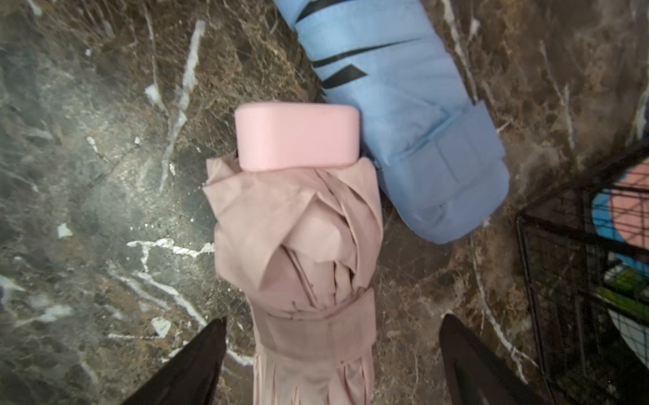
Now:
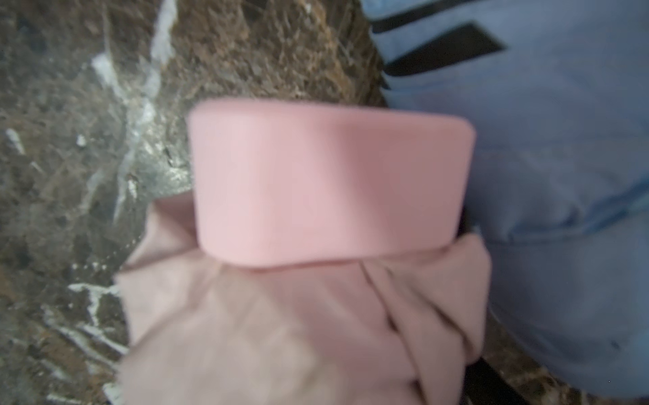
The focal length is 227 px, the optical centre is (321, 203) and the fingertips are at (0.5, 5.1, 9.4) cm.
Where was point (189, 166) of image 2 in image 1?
[209, 150]
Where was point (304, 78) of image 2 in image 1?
[277, 91]
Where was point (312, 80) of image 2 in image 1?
[282, 92]
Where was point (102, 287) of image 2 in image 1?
[151, 242]
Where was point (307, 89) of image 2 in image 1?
[280, 98]
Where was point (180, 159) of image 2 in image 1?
[203, 146]
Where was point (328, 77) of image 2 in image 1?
[291, 90]
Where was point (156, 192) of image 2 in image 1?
[187, 169]
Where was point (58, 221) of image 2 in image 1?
[120, 196]
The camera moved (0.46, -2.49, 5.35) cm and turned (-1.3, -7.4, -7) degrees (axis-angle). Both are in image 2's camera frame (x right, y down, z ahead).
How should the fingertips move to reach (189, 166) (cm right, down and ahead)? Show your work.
In image 1: (209, 150)
Lens distortion: small
Corrected for the turn = (209, 150) rotated by (1.3, 7.4, 7) degrees = (250, 136)
Parallax in x = 250 − 189 = 61 px
Pixels from centre = 250 − 321 = -71 px
Depth = (focal length × move right − pixels from centre × move ahead) ÷ parallax = (227 × 0.46 − (-71) × 5.35) ÷ 61 = (104.42 − (-379.85)) ÷ 61 = 484.27 ÷ 61 = 7.9 cm
Right of the camera = (x − centre x) × depth ÷ focal length = (189 − 321) × 7.9 ÷ 227 = -4.6 cm
Down from the camera = (y − centre y) × depth ÷ focal length = (166 − 203) × 7.9 ÷ 227 = -1.3 cm
Offset = (right, down, depth) − fingertips = (-4.6, -1.3, 7.9) − (0.5, 5.1, 9.4) = (-5.1, -6.4, -1.5) cm
If I closed now, would that point be between the fingertips? no
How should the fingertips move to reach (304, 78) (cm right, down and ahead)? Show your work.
In image 1: (277, 91)
Lens distortion: small, but non-square pixels can throw off triangulation
Estimated depth ≈ 7.5 cm
Right of the camera ≈ -0.6 cm
Down from the camera ≈ -3.9 cm
Offset = (right, down, depth) − fingertips = (-0.6, -3.9, 7.5) − (0.5, 5.1, 9.4) = (-1.1, -9.0, -1.9) cm
If I closed now, would that point be between the fingertips? no
